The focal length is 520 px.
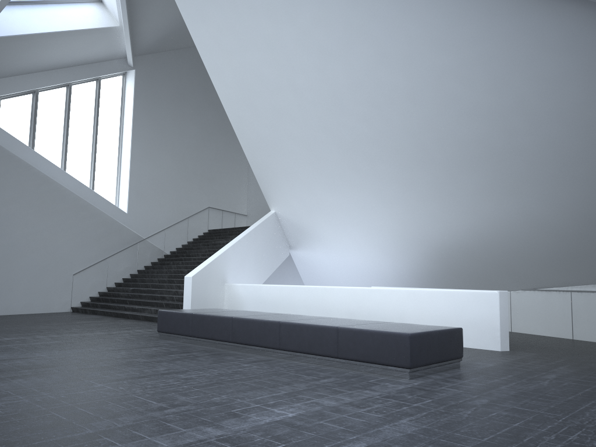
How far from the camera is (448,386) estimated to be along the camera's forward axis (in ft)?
19.8

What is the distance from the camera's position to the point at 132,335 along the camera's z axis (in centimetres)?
1078

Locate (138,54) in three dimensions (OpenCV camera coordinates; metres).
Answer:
(-6.46, -6.84, 20.88)

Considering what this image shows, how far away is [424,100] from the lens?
10.5m

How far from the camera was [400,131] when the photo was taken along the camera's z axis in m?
11.6

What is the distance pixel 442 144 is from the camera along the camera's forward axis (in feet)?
36.4

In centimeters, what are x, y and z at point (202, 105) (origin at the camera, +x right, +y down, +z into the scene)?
(-458, -567, 2471)

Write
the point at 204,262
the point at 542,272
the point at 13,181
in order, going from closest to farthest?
the point at 542,272, the point at 204,262, the point at 13,181

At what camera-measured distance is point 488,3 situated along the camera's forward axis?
26.8 feet

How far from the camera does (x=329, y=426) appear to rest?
430 centimetres

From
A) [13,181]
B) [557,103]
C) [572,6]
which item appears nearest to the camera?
[572,6]

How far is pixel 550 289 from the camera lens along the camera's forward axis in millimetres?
12453

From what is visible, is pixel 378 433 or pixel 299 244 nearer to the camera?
pixel 378 433

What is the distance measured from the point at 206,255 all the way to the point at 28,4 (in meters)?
10.1

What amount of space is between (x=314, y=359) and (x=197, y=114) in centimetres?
1895

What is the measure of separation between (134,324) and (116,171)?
909 cm

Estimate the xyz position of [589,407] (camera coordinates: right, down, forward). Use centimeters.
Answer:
(292, 184, 516)

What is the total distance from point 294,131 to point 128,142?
30.4 feet

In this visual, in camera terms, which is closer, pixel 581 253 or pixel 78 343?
pixel 78 343

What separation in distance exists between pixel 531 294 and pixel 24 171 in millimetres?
15334

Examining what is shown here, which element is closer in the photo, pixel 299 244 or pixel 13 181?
pixel 13 181

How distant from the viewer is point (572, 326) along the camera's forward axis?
11.8 metres

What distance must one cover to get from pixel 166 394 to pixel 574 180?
826cm
